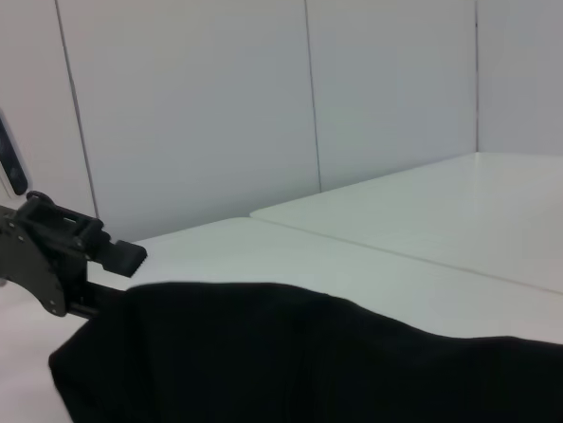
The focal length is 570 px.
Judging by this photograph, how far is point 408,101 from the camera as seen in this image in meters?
1.089

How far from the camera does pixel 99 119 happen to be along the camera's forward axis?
79.5 centimetres

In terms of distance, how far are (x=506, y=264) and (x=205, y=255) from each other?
0.340 meters

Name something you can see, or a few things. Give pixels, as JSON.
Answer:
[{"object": "shirt", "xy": [334, 364]}]

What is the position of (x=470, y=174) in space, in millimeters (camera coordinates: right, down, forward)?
(331, -64, 1011)

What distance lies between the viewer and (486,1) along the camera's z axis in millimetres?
1102

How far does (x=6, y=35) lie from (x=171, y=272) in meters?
0.366

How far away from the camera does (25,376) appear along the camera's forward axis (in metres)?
0.439

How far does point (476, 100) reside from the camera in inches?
46.43

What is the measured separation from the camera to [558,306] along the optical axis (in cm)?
46.3

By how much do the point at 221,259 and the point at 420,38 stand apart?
25.22 inches

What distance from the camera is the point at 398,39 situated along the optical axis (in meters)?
1.048

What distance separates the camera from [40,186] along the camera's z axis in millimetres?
767

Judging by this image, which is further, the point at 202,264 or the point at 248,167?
the point at 248,167

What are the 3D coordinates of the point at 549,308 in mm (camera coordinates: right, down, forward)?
(213, 77, 460)

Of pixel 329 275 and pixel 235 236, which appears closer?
pixel 329 275

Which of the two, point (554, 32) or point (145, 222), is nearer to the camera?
point (145, 222)

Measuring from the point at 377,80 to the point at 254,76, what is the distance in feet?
0.835
